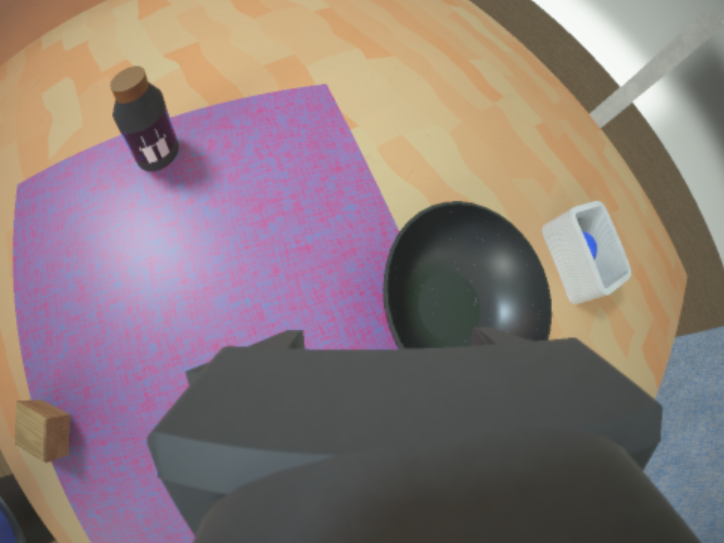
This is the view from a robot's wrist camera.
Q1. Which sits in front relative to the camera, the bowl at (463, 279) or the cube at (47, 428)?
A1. The cube.

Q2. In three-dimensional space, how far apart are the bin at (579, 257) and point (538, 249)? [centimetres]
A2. 5.1 cm.

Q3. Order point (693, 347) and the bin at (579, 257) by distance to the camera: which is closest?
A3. The bin at (579, 257).

